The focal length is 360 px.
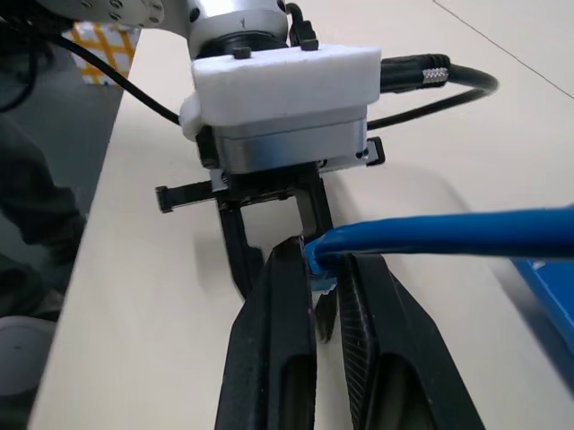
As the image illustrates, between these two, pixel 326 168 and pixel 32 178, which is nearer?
pixel 326 168

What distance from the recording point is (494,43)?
37.8 cm

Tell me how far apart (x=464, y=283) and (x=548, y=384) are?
0.06m

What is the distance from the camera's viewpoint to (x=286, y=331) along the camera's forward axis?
6.4 centimetres

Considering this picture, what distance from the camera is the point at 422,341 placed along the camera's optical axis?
0.207 feet

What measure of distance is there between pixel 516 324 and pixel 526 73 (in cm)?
26.9

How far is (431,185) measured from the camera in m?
0.24

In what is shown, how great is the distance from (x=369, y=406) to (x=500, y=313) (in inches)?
5.89

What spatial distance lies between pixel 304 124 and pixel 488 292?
152mm

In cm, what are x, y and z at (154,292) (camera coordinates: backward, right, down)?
(-19.4, -7.0, 4.2)

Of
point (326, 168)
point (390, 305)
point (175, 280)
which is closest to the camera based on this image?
point (390, 305)

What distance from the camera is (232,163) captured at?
11.2 cm

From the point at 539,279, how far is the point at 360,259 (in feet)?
0.41

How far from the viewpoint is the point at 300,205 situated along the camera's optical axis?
0.16 m

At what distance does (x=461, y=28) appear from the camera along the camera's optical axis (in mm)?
401

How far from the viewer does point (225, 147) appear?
0.355ft

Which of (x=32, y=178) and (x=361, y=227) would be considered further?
(x=32, y=178)

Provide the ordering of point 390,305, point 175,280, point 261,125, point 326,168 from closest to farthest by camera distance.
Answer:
point 390,305, point 261,125, point 326,168, point 175,280

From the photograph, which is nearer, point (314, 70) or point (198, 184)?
point (314, 70)

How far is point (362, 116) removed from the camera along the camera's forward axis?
10.2 cm

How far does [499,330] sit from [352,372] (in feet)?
0.46

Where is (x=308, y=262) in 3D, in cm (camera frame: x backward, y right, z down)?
(-8.5, 0.6, 1.1)

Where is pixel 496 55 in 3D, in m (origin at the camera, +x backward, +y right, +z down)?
(-0.356, 0.217, -0.165)
